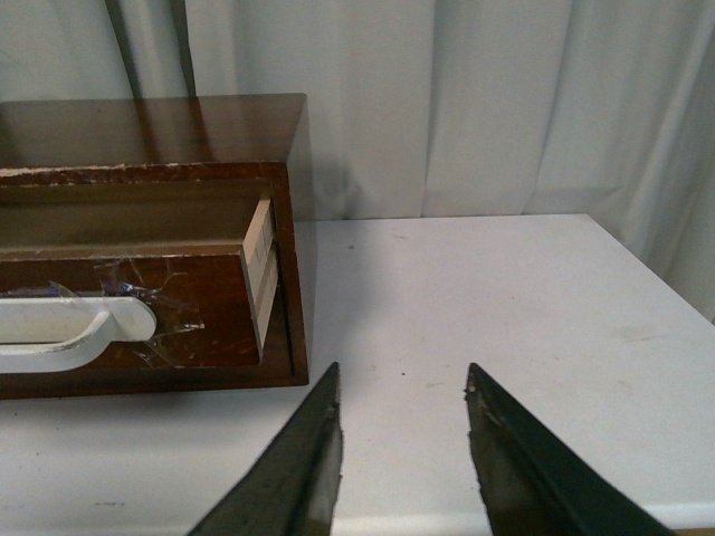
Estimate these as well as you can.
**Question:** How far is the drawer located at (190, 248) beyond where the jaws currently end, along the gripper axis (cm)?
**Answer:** 13.0 centimetres

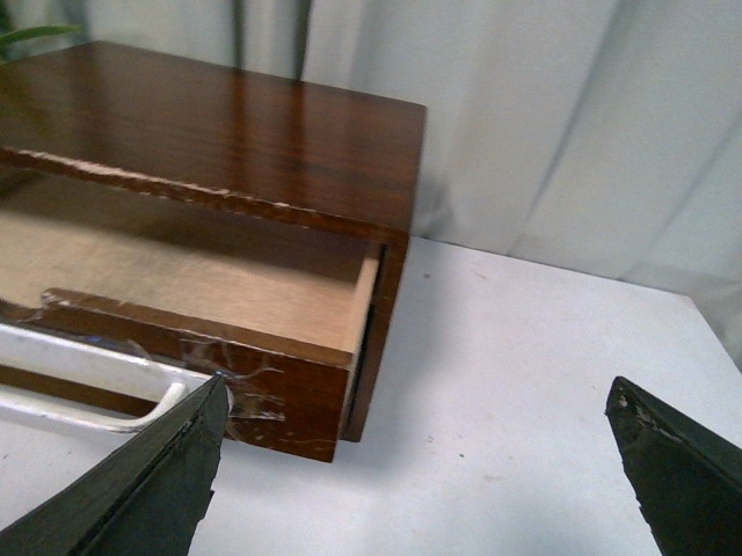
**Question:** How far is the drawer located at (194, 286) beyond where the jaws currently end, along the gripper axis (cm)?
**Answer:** 20.5 centimetres

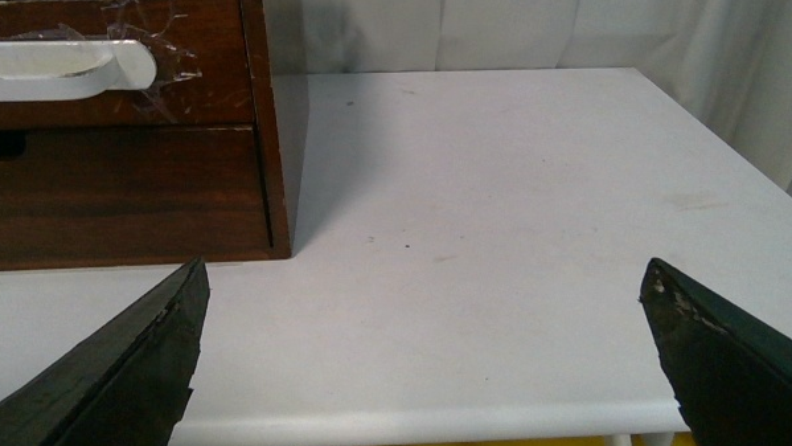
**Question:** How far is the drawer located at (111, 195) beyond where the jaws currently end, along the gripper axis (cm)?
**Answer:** 21.4 centimetres

